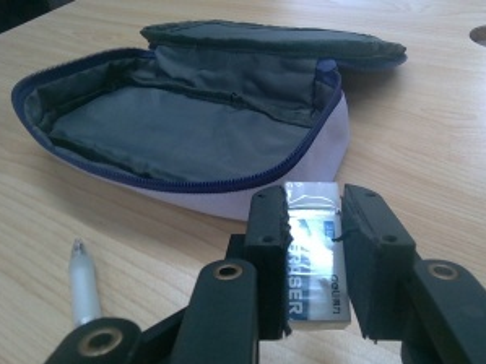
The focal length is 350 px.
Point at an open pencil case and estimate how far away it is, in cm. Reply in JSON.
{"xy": [184, 122], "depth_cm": 25.6}
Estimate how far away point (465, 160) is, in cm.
21.3
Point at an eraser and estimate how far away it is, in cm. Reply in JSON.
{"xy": [314, 259], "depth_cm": 9.2}
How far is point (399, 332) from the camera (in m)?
0.08
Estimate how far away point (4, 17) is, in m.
1.00
